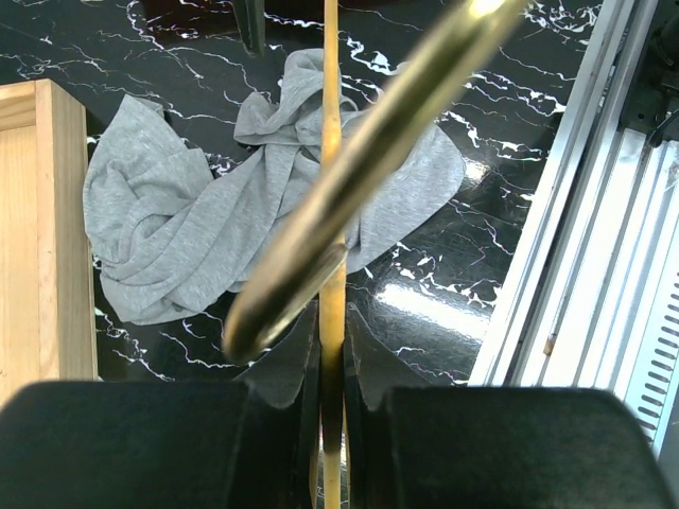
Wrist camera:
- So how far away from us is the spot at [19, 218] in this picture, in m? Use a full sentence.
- Looking through the camera, the spot at [19, 218] is about 0.425 meters away.
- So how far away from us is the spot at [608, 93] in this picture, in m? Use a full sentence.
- Looking through the camera, the spot at [608, 93] is about 0.429 meters away.
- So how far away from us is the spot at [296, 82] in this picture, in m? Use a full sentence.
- Looking through the camera, the spot at [296, 82] is about 0.361 meters away.
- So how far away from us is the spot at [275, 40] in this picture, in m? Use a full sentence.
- Looking through the camera, the spot at [275, 40] is about 0.459 meters away.
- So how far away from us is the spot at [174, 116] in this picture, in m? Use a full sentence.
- Looking through the camera, the spot at [174, 116] is about 0.446 meters away.
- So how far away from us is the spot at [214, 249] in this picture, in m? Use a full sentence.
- Looking through the camera, the spot at [214, 249] is about 0.356 meters away.
